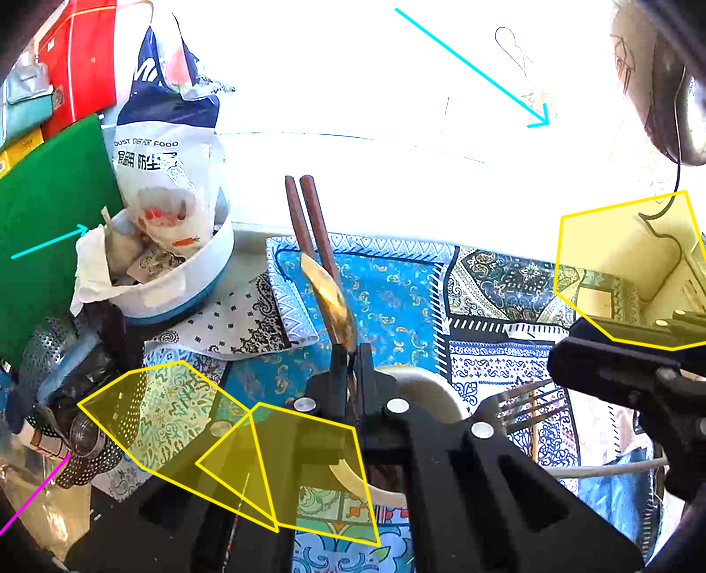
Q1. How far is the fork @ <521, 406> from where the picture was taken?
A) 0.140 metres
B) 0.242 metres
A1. B)

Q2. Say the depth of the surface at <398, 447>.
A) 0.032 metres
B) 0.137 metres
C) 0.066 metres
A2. C)

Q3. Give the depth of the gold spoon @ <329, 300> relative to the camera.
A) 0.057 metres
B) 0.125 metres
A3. B)

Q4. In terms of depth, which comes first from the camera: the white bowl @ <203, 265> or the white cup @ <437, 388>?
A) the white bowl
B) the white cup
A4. B)

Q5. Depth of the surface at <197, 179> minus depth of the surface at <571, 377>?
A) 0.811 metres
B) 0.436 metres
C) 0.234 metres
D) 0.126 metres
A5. D)

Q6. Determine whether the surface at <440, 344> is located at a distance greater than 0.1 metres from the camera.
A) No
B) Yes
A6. B)

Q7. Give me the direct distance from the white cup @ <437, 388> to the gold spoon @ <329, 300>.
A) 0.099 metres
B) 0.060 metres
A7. A)

